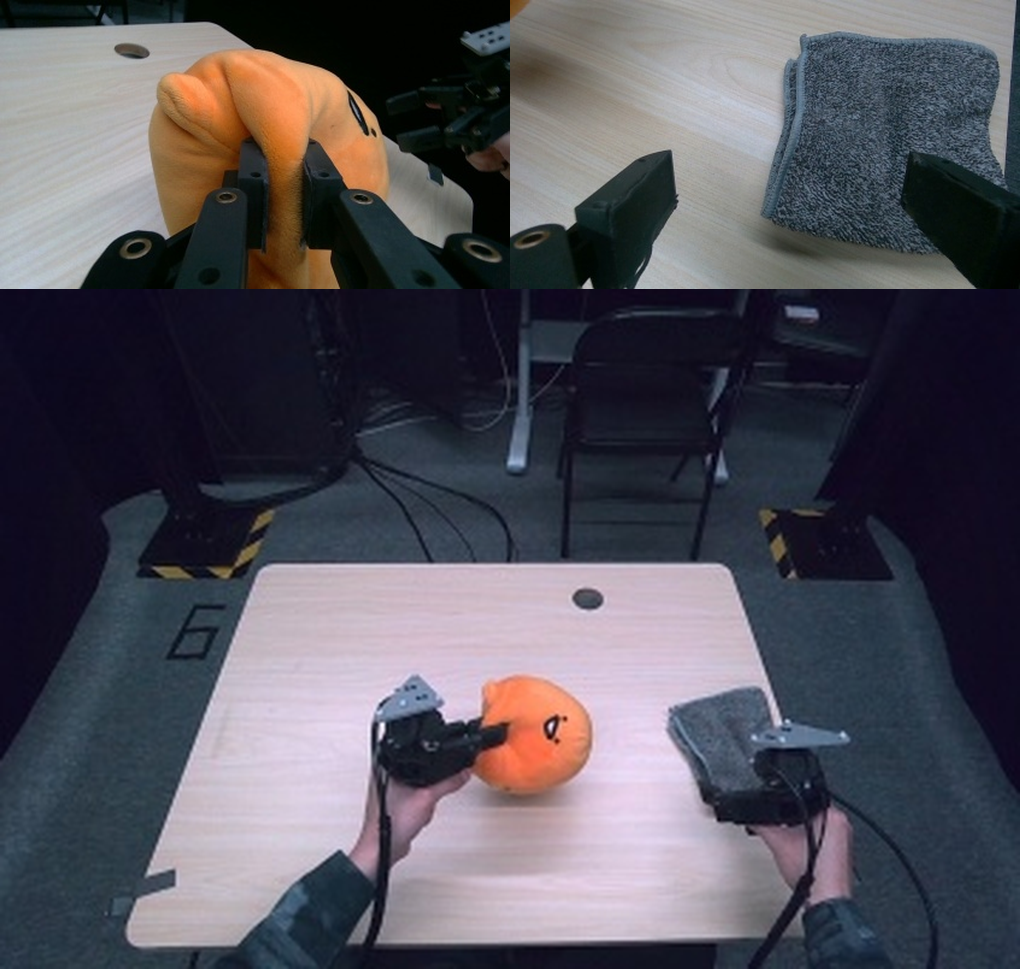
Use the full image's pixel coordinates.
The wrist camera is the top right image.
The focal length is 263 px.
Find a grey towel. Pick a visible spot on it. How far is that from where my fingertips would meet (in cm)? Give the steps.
Where the fingertips would meet: pixel (785, 159), depth ≈ 11.2 cm
Grey towel: pixel (882, 137), depth ≈ 16.0 cm
Ahead = object depth - fingertip depth = 16.0 - 11.2 = 4.8 cm
Right of the fingertips ≈ 6.3 cm
Down from the fingertips ≈ -1.0 cm
Straight-line distance = sqrt(ahead^2 + right^2 + down^2) = sqrt(4.8^2 + 6.3^2 + (-1.0)^2) = 8.0 cm
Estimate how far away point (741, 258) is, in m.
0.151
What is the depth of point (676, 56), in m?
0.222
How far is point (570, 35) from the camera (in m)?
0.235
